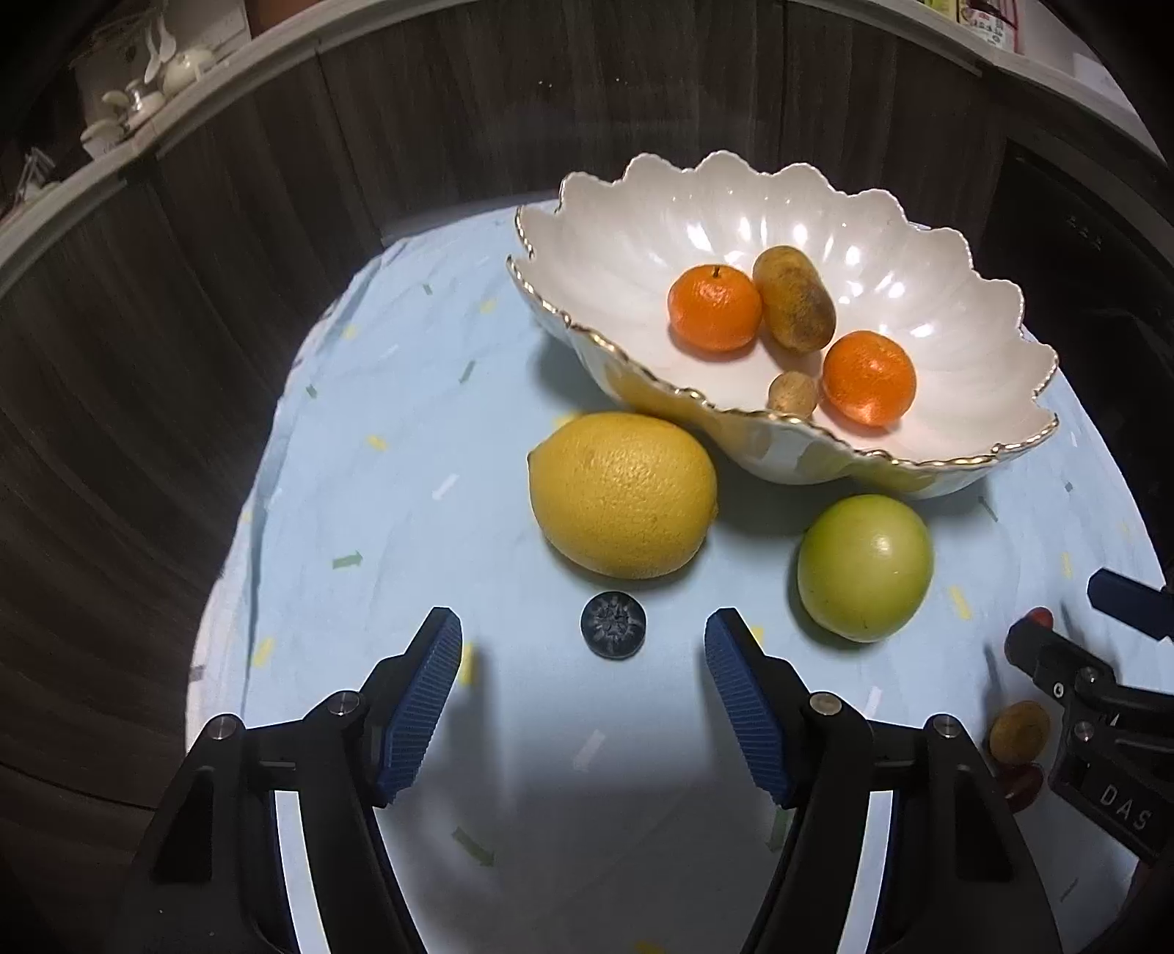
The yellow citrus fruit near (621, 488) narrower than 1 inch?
no
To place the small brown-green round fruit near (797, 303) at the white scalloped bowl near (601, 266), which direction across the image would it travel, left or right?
left
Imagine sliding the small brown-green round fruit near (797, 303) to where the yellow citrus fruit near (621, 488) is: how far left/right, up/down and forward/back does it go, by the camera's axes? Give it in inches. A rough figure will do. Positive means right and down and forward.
(-3, +3, -2)
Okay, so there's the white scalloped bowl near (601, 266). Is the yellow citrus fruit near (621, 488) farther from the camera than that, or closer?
closer
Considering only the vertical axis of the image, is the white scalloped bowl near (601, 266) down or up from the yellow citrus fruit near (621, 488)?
up
